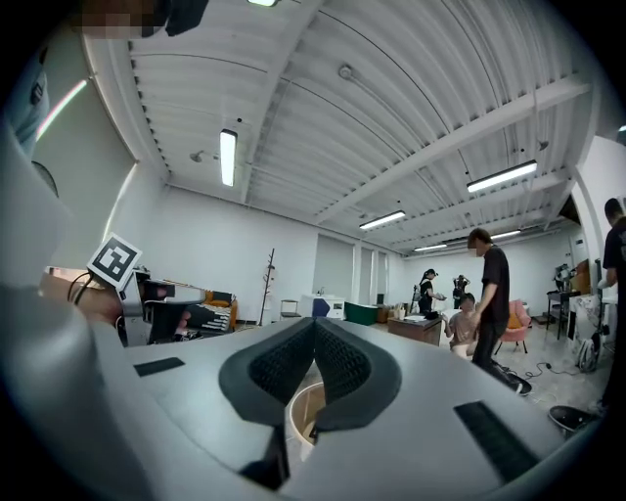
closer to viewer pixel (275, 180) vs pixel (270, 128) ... pixel (270, 128)
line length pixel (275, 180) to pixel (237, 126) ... 1.23 m
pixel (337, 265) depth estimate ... 4.55 m
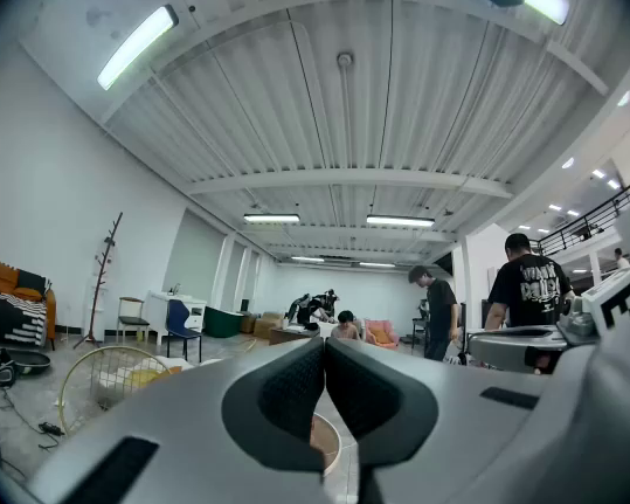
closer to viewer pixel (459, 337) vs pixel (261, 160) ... pixel (261, 160)
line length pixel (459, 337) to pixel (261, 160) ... 4.70 m
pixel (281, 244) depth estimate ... 5.35 m
